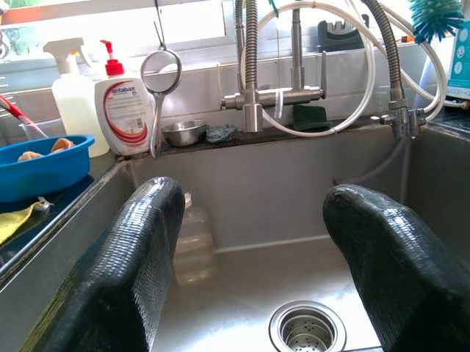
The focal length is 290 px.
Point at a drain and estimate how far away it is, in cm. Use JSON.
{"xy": [302, 325], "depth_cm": 43.3}
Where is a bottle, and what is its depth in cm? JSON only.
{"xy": [74, 89], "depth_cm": 49.4}
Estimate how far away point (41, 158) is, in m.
0.346
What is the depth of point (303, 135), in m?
0.502
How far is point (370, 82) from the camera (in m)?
0.534
